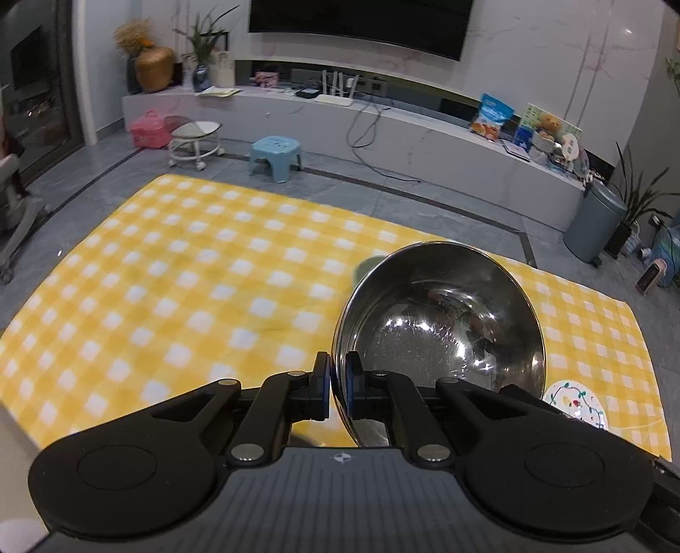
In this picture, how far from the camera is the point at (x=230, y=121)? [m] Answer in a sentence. I'd say 1.56 metres.
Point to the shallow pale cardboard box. I don't see any shallow pale cardboard box in this image.
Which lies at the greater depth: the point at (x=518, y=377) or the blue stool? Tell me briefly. Farther: the blue stool
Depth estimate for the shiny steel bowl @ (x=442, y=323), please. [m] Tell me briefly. 0.18 metres, roughly.
